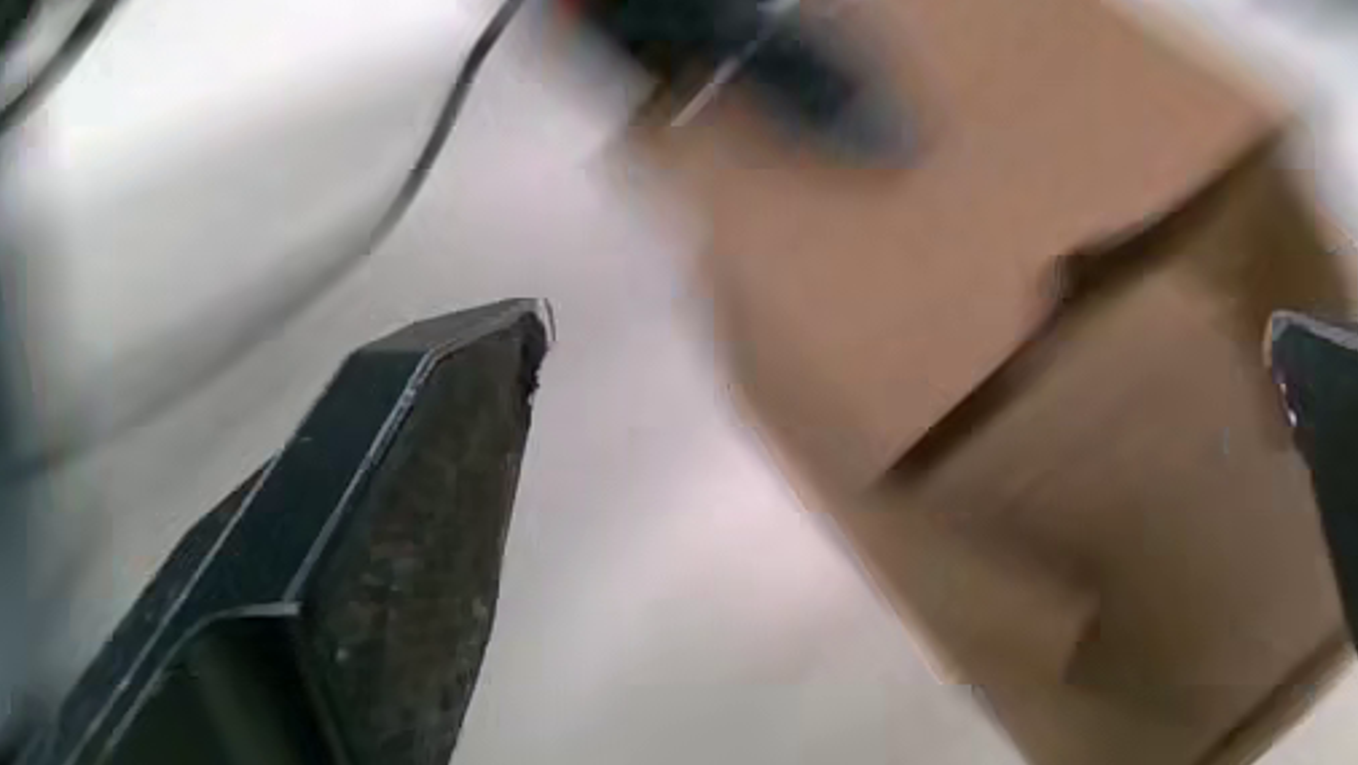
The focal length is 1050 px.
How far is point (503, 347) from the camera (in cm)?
9.1
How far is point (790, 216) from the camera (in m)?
0.21
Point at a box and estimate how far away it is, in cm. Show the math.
Position in the image: (994, 344)
Endpoints: (835, 521), (1284, 118)
Span in pixels = √((1284 − 835)² + (521 − 118)²) = 603 px
Real span ≈ 11.0 cm
Depth = focal length × real span ÷ span in pixels = 1050 × 11.0 ÷ 603 = 19.2 cm
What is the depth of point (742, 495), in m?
0.25
